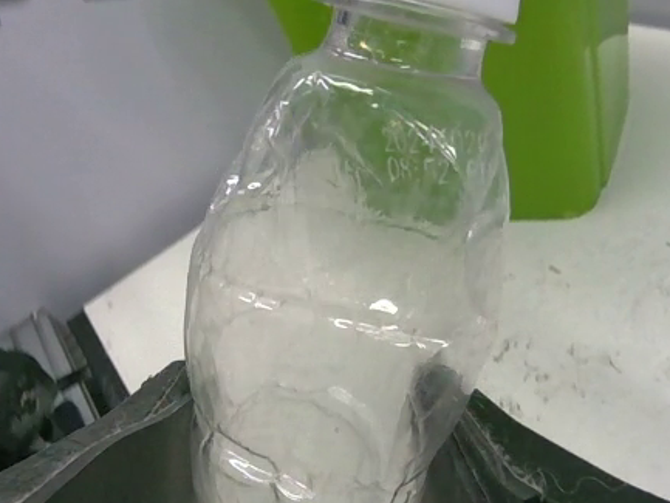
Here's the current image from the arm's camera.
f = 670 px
the spot at pixel (152, 448) depth from viewpoint: 3.8 inches
the spot at pixel (365, 67) z-depth: 4.0 inches
camera-to-spot at pixel (432, 265) distance: 4.0 inches
Euclidean distance the spot at pixel (365, 67) to the spot at pixel (432, 265): 1.2 inches
the spot at pixel (421, 71) distance to camera: 4.0 inches
viewer distance to the spot at pixel (166, 336): 26.7 inches
distance the spot at pixel (669, 6) to the spot at pixel (152, 448): 32.7 inches
farthest of the spot at pixel (542, 466) and the spot at pixel (669, 6): The spot at pixel (669, 6)
